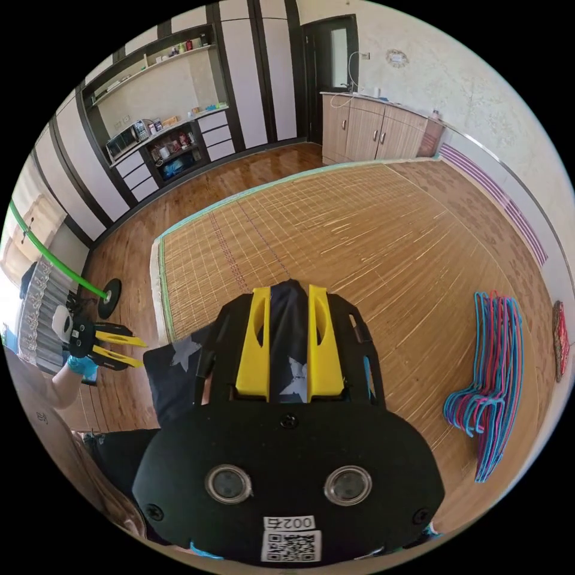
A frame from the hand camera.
### how far away is the spot at pixel (x=353, y=241) from the camera in this shot
Answer in a sentence.
That's 373 millimetres.

### Looking at this photo, is the spot at pixel (x=209, y=305) farther from the camera than the spot at pixel (x=230, y=229)?
No.

### Estimate the distance from the camera to the spot at pixel (x=210, y=184). Answer in a sentence.
Its depth is about 1658 millimetres.

### The spot at pixel (x=264, y=146): how much farther than the spot at pixel (x=370, y=253)? Answer in a sentence.
The spot at pixel (x=264, y=146) is farther by 1581 millimetres.

### How much distance separates the camera from the spot at pixel (x=348, y=189)? Tell me briefly.
482 millimetres or so.

